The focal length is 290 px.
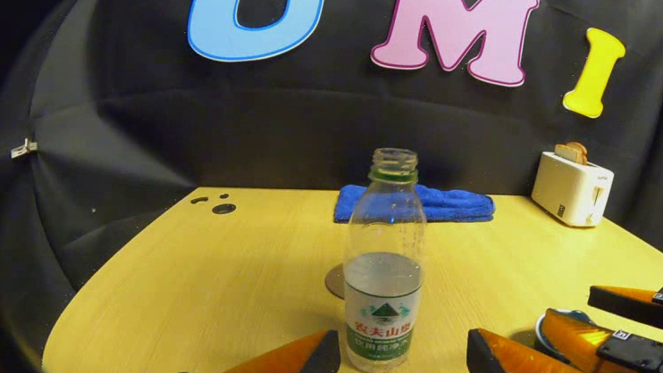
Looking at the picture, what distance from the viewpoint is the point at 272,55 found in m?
0.509

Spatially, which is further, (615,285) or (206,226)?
(206,226)

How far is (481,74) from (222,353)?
2.308ft

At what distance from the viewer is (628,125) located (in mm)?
476

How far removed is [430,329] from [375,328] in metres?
0.122

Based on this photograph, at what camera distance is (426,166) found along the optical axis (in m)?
0.627

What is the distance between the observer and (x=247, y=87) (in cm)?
55.1

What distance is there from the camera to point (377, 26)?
479 mm

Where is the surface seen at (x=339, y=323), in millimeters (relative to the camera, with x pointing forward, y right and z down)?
(296, 2, 179)

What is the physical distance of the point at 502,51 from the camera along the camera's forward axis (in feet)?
1.575

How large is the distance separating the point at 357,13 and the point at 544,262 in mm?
638

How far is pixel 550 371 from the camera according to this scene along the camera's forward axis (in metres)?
0.065

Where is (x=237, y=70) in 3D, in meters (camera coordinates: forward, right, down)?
(0.528, -0.207, -0.270)

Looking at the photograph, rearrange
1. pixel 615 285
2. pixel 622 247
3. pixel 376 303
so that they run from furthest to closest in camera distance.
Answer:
pixel 622 247 > pixel 615 285 > pixel 376 303

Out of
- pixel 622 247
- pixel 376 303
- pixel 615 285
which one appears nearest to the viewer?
pixel 376 303

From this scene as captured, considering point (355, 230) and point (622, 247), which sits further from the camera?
point (622, 247)

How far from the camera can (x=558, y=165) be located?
543 millimetres

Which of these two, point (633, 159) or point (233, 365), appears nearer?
point (233, 365)

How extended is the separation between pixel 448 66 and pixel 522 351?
583mm

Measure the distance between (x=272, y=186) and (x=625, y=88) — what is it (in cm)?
103.4

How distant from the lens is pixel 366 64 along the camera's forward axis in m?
0.522

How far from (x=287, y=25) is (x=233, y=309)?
0.546 meters

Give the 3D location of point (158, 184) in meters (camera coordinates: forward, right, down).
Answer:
(0.645, -0.455, -0.014)
